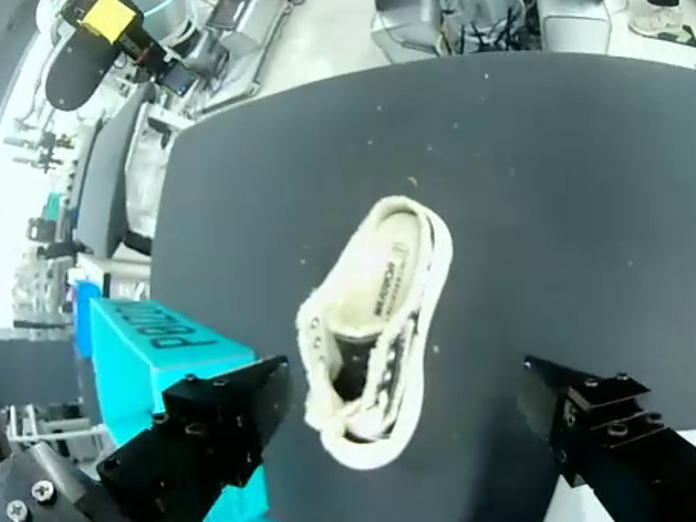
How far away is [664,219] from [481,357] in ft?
0.688

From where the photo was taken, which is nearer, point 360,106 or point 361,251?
point 361,251

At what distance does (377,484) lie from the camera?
0.307m

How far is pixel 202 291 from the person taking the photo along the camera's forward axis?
498 mm

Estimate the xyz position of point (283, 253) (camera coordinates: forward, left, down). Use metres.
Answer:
(0.396, 0.080, -0.009)

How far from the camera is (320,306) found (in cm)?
24.6

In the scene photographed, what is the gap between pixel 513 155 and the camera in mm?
254

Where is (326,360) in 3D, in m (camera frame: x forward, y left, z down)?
(0.257, 0.019, 0.081)

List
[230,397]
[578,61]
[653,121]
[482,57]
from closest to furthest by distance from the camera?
[230,397]
[653,121]
[578,61]
[482,57]

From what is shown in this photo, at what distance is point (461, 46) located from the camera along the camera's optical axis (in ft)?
2.796

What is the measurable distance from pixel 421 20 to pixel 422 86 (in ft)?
2.479

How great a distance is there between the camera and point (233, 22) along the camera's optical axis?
1425 millimetres

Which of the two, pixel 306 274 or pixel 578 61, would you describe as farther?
pixel 306 274

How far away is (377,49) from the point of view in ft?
4.006

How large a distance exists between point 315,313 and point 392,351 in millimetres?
66

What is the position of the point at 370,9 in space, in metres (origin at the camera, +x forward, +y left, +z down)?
(1.288, -0.056, -1.275)

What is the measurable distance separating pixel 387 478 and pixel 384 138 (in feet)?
1.231

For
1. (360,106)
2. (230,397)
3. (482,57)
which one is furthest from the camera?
(360,106)

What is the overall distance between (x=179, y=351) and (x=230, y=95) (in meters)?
1.801

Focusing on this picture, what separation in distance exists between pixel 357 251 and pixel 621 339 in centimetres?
24.2

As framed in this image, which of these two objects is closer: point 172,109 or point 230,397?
point 230,397

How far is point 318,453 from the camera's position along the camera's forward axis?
13.84 inches

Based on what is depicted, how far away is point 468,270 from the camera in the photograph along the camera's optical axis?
27.2 cm
